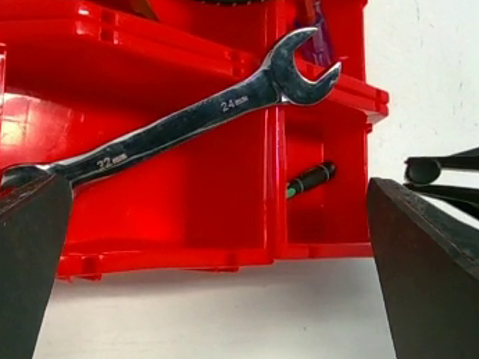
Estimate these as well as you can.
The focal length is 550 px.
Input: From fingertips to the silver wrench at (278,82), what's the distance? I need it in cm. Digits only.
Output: 19.0
